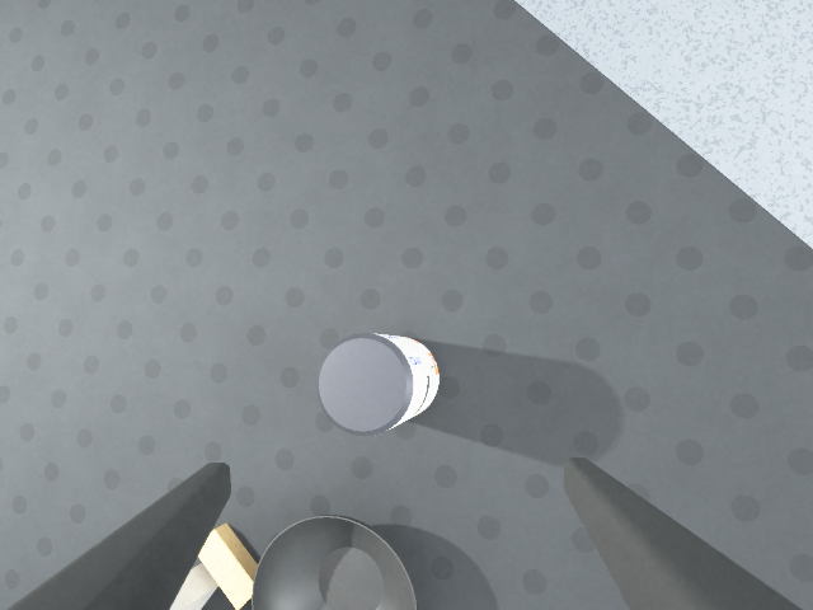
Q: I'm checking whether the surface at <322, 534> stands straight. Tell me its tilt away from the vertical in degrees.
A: 51 deg
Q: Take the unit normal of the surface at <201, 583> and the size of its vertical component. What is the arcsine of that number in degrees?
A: 0 deg
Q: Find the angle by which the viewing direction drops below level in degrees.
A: 75 deg
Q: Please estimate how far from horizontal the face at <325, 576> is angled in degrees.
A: 1 deg
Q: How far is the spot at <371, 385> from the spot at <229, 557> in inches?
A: 9.9 in
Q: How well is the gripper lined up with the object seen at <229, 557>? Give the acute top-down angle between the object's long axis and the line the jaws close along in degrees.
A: 46 deg
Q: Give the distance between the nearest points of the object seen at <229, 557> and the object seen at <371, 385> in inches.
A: 7.4 in
